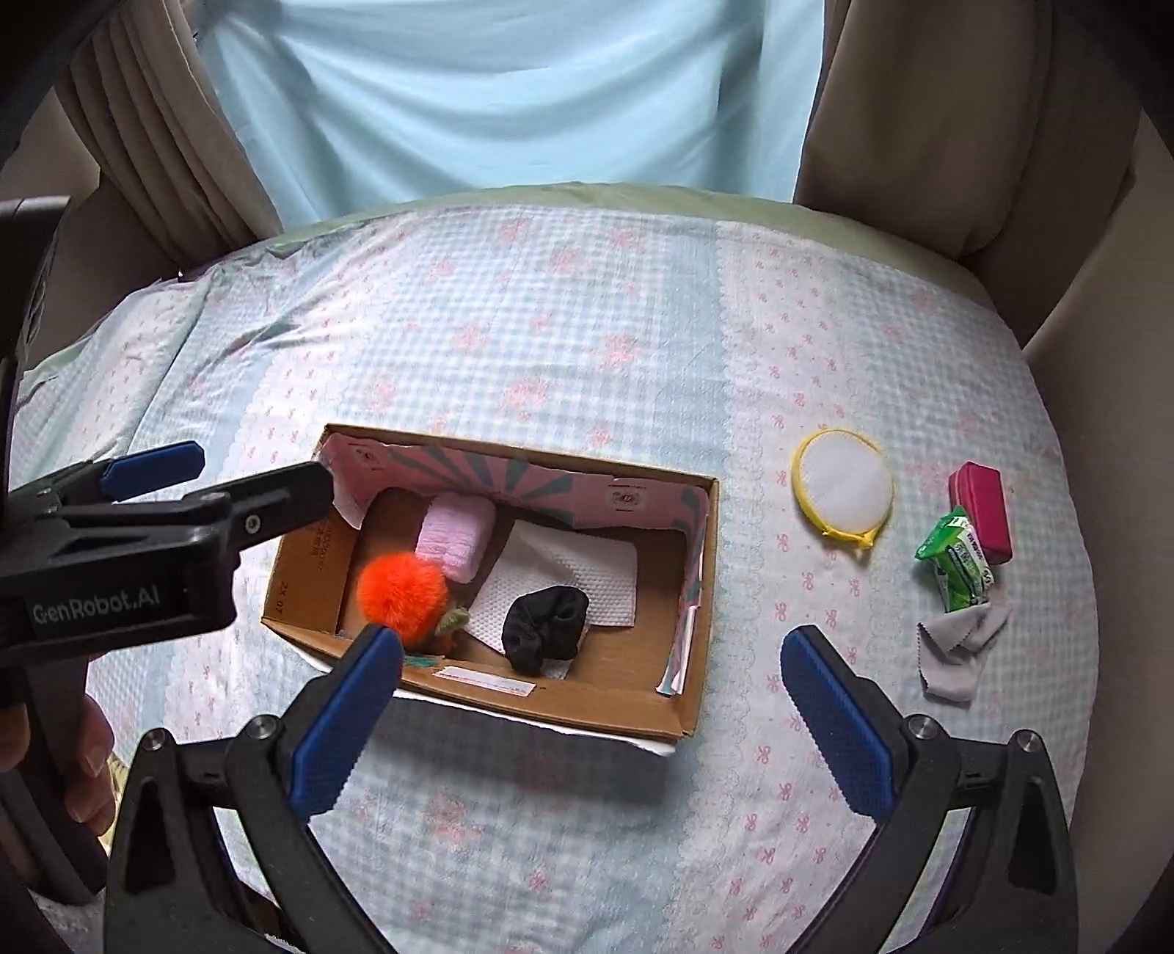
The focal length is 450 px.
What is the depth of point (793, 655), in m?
0.107
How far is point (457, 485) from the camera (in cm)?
37.6
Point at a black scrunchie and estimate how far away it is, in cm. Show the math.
Location: (545, 630)
Edge pixels: (503, 626), (582, 635)
Size in pixels = √((582 − 503)² + (635 − 626)²) = 80 px
True size ≈ 6.0 cm
Distance = focal length × true size / size in pixels = 450 × 6.0 / 80 = 33.8 cm
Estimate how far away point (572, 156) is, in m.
0.739
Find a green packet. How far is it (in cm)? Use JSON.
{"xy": [958, 562], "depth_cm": 30.1}
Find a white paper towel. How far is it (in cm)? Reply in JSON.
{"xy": [580, 580], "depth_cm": 35.1}
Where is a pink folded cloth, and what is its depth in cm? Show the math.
Location: (456, 544)
Edge pixels: (422, 521), (486, 546)
Size in pixels = √((486 − 422)² + (546 − 521)²) = 69 px
True size ≈ 5.7 cm
Distance = focal length × true size / size in pixels = 450 × 5.7 / 69 = 37.2 cm
